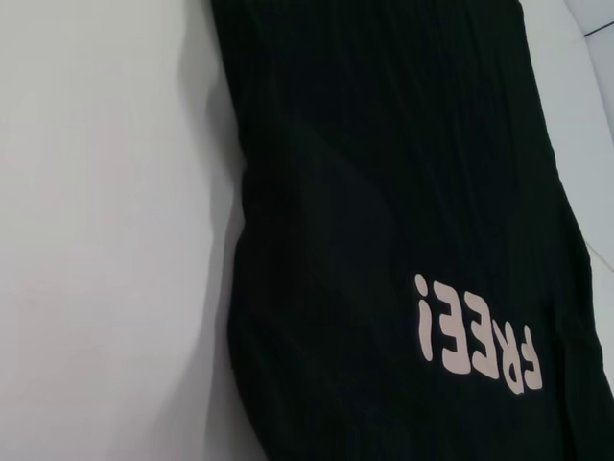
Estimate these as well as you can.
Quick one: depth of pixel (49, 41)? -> About 20 cm.
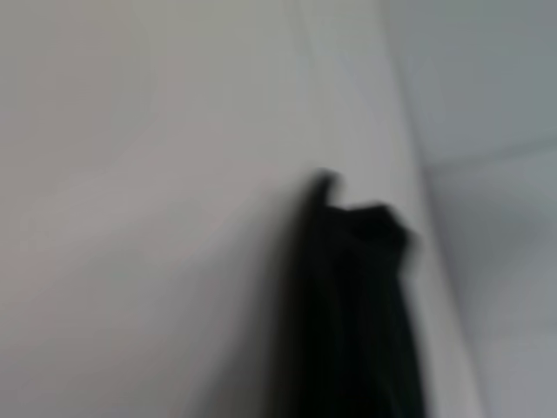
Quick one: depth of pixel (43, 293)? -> About 13 cm.
